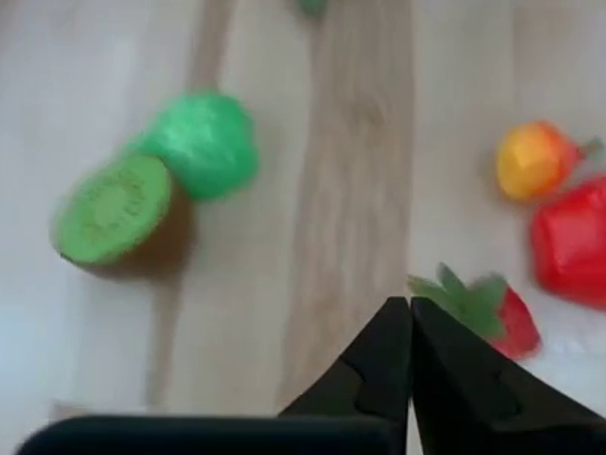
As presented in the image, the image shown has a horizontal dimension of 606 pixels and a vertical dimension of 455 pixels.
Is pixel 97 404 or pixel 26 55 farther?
pixel 26 55

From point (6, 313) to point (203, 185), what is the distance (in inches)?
3.88

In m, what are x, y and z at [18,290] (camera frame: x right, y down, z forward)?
(-0.118, 0.027, 0.222)

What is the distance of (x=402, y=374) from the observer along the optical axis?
0.07 metres

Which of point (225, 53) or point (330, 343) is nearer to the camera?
point (330, 343)

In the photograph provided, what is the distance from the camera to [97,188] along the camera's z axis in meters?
0.20

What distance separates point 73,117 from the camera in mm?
246

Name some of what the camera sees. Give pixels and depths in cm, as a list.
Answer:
- strawberry (484, 310): 17.6 cm

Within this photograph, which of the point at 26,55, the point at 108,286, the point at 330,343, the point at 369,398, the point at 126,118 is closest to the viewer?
the point at 369,398

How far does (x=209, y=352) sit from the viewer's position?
196 millimetres

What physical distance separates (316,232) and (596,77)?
139 millimetres

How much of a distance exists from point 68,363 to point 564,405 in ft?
0.65

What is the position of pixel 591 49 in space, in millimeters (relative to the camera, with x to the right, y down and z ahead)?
(129, -80, 205)

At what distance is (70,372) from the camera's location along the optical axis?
0.20m

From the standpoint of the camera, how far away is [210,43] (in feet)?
0.81

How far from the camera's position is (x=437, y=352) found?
0.07 meters

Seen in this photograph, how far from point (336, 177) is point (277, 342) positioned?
7.2cm

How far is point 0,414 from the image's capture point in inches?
8.09
